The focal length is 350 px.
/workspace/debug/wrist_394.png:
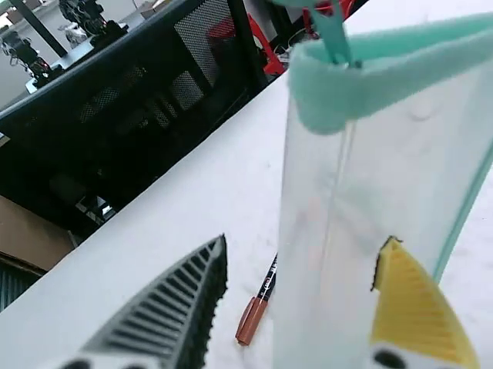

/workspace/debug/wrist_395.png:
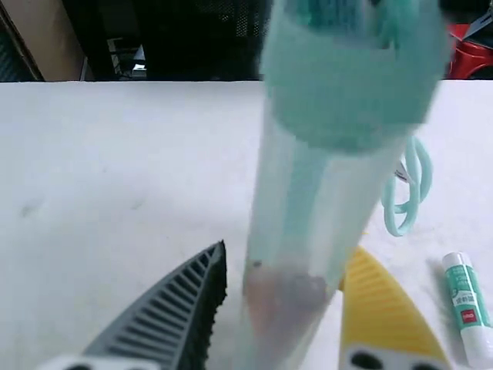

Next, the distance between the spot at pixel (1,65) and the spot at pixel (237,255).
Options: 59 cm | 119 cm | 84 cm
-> 84 cm
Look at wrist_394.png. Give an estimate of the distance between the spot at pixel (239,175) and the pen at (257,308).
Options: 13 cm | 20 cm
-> 20 cm
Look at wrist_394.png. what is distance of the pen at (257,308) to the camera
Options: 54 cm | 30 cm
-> 30 cm
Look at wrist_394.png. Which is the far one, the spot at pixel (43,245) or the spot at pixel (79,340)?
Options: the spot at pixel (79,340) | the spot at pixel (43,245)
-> the spot at pixel (43,245)
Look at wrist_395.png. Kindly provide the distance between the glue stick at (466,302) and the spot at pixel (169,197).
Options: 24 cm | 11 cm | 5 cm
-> 24 cm
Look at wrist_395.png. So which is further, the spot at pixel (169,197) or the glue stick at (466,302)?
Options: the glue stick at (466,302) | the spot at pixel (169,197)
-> the spot at pixel (169,197)
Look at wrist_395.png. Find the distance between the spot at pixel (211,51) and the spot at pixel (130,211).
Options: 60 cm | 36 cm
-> 36 cm
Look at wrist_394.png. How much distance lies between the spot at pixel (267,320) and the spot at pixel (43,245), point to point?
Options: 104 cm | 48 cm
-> 104 cm
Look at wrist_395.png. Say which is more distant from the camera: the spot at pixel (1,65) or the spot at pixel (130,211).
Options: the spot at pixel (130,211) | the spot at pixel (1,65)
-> the spot at pixel (1,65)
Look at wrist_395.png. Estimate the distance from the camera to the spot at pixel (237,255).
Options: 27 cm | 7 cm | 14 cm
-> 27 cm
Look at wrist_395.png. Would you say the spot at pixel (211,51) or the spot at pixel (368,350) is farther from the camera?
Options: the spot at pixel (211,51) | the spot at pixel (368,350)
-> the spot at pixel (211,51)
